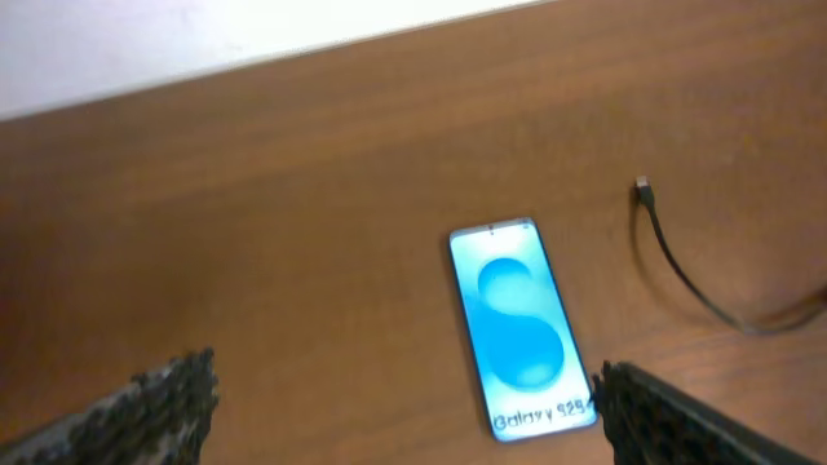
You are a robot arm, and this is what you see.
- the phone aperture needed (inches): 3
- viewer distance to the phone (inches): 12
- length of the phone (inches): 6
